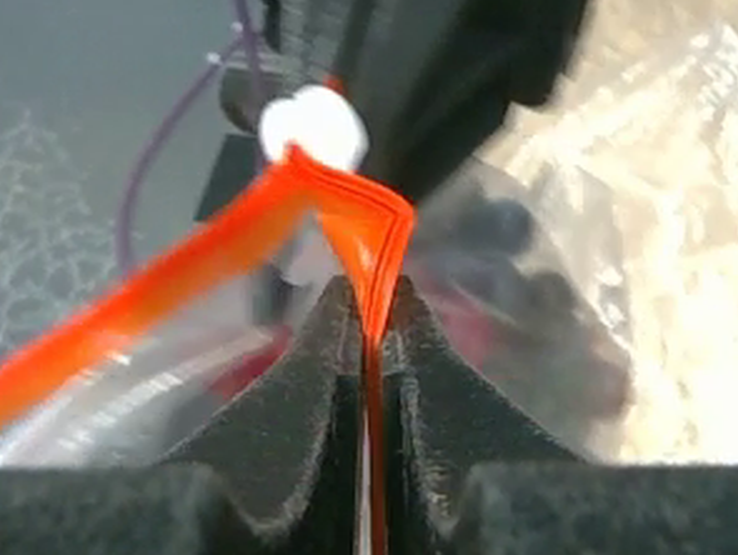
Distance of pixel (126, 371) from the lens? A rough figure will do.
0.20 meters, roughly.
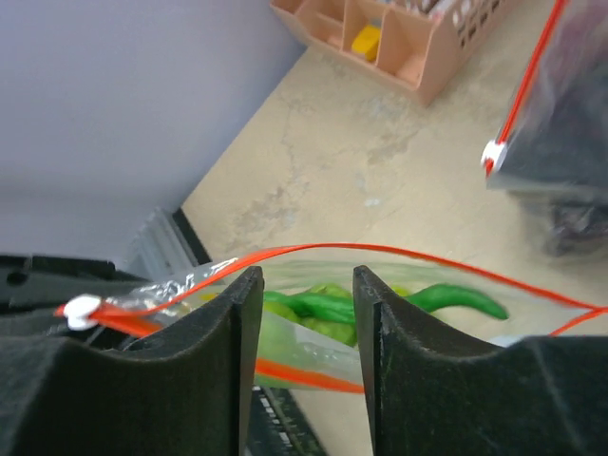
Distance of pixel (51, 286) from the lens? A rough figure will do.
0.19 meters, roughly.
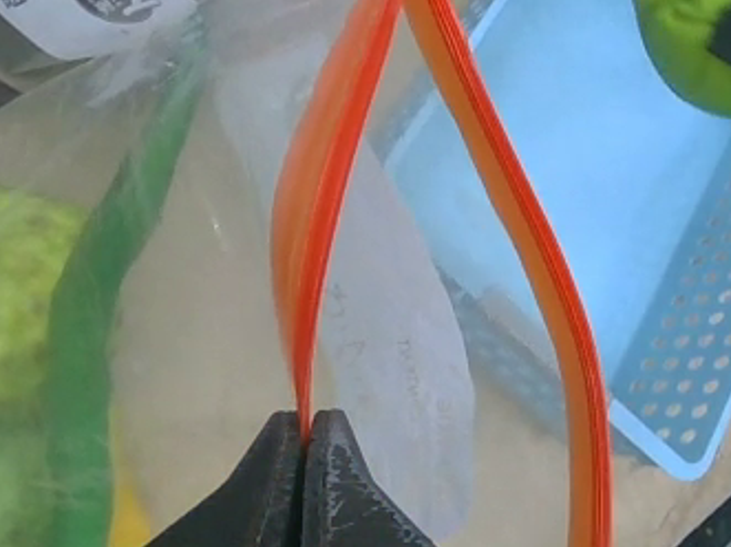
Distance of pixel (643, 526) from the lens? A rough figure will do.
0.48 meters, roughly.
